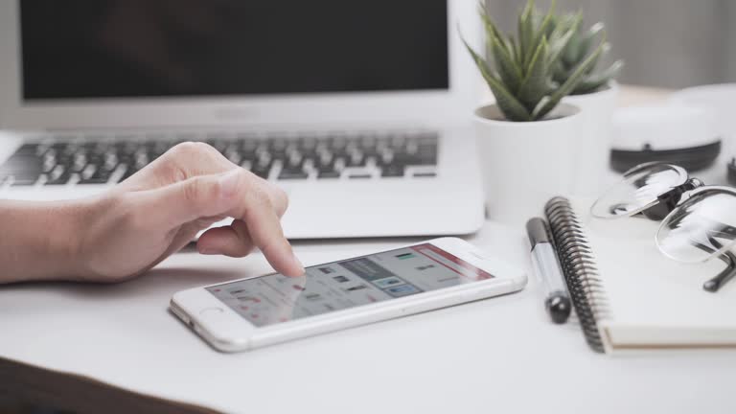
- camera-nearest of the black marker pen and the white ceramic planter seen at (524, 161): black marker pen
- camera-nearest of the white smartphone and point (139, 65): white smartphone
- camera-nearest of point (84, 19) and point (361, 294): point (361, 294)
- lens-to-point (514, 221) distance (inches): 24.7
